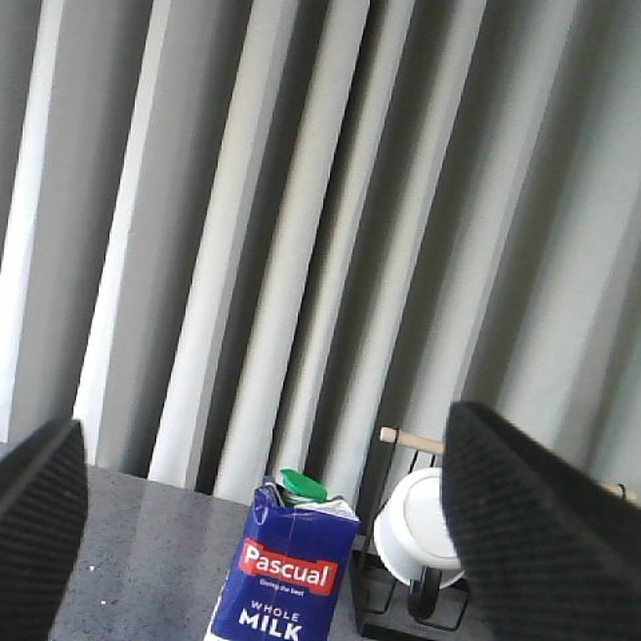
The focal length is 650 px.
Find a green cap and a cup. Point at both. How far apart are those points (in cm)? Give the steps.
Green cap: pixel (298, 484), depth: about 42.7 cm
Cup: pixel (411, 533), depth: about 56.5 cm
Gap across the image: about 13.1 cm
Depth gap = 56.5 - 42.7 = 13.8 cm
Straight-line distance = sqrt(gap across the image^2 + depth gap^2) = sqrt(13.1^2 + 13.8^2) = 19.0 cm
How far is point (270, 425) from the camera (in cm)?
79.6
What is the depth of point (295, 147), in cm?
72.5
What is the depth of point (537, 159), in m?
0.72
